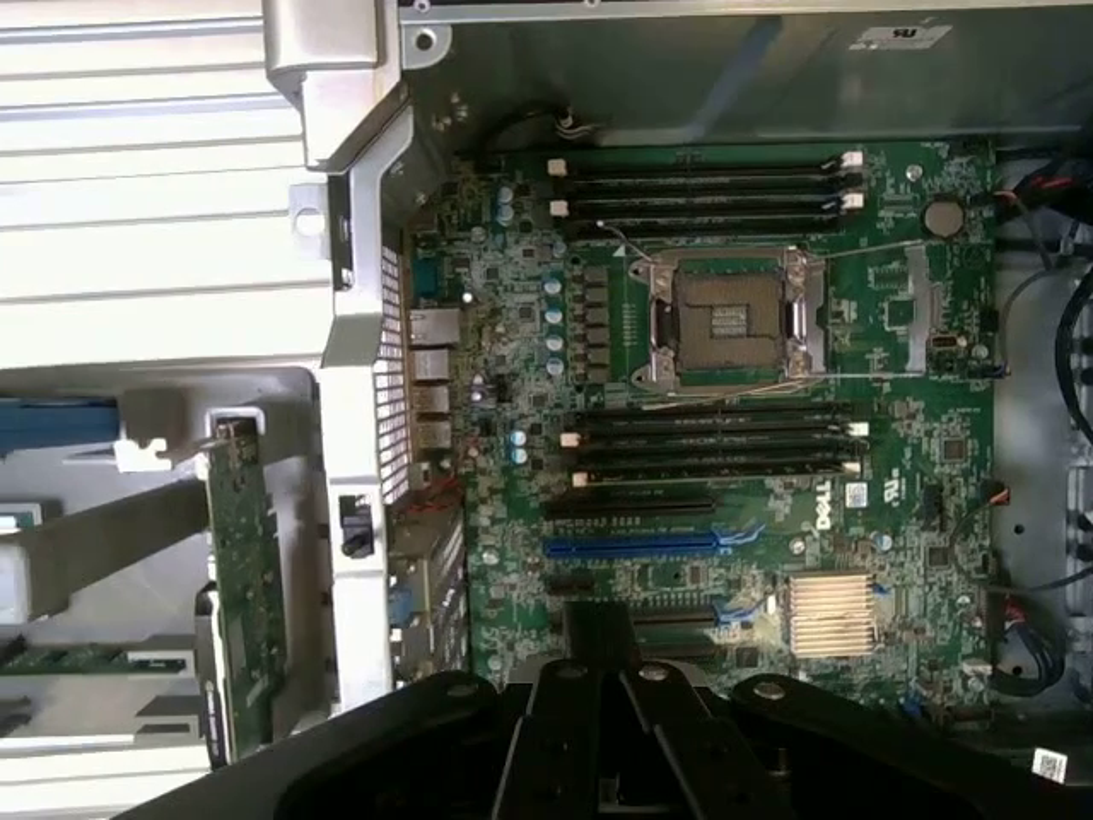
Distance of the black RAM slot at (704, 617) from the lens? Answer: 14.1 in.
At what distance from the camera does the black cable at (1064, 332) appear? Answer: Estimated at 12.3 in.
